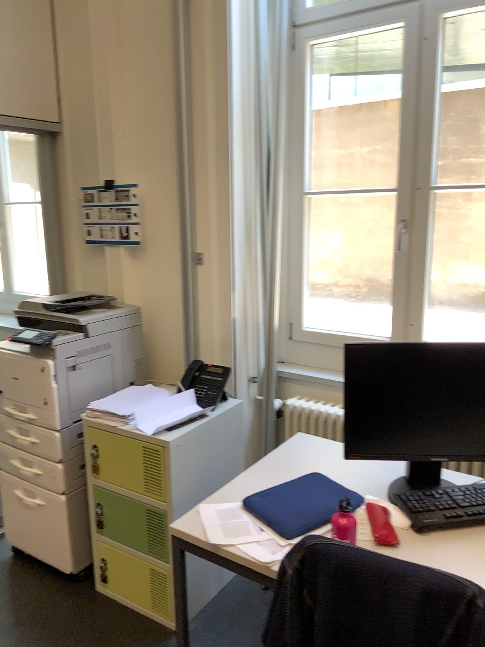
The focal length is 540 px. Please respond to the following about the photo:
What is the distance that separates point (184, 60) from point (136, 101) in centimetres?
32

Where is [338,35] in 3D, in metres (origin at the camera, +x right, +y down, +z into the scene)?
(0.45, -1.30, 2.49)

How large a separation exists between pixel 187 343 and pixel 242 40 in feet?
4.69

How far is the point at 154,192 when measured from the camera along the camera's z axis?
2594 millimetres

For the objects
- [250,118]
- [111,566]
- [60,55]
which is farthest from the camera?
[60,55]

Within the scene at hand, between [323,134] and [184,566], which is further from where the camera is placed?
[323,134]

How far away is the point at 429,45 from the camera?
2.31 metres

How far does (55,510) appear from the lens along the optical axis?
2.39 m

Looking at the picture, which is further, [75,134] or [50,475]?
[75,134]

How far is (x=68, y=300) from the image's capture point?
2639mm

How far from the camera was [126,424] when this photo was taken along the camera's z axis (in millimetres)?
2133

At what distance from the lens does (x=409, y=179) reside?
2.39m

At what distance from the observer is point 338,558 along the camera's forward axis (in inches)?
40.9

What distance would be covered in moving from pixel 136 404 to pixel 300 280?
107 cm

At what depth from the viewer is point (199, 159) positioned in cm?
238

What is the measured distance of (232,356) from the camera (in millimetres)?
2562

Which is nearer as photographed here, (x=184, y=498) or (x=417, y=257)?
(x=184, y=498)

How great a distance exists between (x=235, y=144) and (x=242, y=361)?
1.01 metres

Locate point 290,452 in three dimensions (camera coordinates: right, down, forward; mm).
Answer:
(188, 522, 2061)

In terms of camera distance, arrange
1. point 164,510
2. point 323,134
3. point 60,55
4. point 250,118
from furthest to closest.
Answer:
point 323,134 → point 60,55 → point 250,118 → point 164,510

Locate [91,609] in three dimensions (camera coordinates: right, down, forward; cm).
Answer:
(-63, 123, 225)

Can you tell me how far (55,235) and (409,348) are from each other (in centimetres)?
220

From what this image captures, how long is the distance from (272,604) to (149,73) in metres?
2.25
